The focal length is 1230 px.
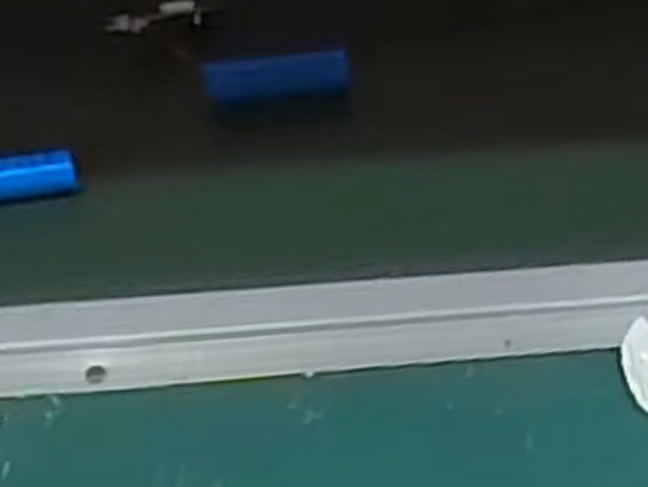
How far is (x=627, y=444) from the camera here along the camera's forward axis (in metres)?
0.462

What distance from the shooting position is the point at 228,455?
47.0cm

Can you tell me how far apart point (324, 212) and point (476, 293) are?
127mm

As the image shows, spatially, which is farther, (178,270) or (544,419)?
(178,270)

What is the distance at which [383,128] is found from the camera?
63.0 cm

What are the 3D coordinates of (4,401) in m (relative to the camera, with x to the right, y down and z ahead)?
(-0.124, 0.062, 0.488)

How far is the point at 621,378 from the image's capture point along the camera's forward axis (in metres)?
0.485

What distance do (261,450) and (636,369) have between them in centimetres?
15.4

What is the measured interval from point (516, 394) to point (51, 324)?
0.193 metres

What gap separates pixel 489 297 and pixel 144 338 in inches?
5.64

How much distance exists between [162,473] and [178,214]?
167 mm

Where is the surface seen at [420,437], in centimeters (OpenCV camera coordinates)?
(3.7, 7.5, 46.8)

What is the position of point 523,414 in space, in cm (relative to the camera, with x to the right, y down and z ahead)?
(7.8, 6.7, 47.3)

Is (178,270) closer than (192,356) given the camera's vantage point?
No

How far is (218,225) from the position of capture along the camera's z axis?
60.3 centimetres

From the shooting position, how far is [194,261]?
60.3 cm

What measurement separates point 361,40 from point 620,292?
0.620 feet

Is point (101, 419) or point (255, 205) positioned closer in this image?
point (101, 419)

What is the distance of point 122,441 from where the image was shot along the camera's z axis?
0.474 m

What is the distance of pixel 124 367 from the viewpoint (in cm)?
49.6

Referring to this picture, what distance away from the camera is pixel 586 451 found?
0.460m
